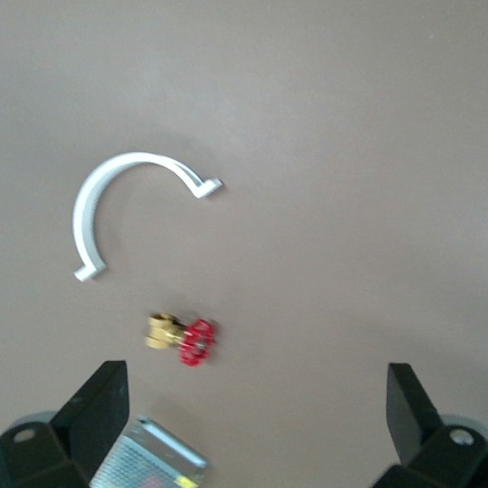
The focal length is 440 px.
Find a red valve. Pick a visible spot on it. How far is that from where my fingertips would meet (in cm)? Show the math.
Where the fingertips would meet: pixel (257, 386), depth ≈ 16.4 cm
Red valve: pixel (194, 348), depth ≈ 47.3 cm
Ahead = object depth - fingertip depth = 47.3 - 16.4 = 30.9 cm
Right of the fingertips ≈ -8.7 cm
Down from the fingertips ≈ 7.6 cm
Straight-line distance = sqrt(ahead^2 + right^2 + down^2) = sqrt(30.9^2 + (-8.7)^2 + 7.6^2) = 33.0 cm
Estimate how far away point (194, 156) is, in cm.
50.2
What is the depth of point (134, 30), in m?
0.50
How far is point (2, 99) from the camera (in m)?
0.53
